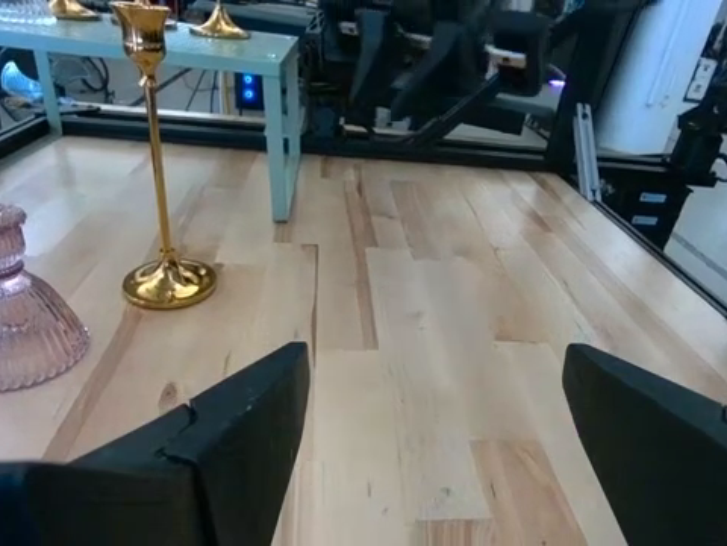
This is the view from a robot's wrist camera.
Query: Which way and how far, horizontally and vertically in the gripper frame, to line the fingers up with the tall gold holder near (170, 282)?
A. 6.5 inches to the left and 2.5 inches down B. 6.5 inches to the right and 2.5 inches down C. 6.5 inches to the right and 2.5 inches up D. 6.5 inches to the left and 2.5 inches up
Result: A.
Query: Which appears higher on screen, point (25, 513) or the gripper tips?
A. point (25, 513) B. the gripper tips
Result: B.
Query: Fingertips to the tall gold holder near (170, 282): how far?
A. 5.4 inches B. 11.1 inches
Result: B.
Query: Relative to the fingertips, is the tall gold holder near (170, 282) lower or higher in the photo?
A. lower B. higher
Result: B.
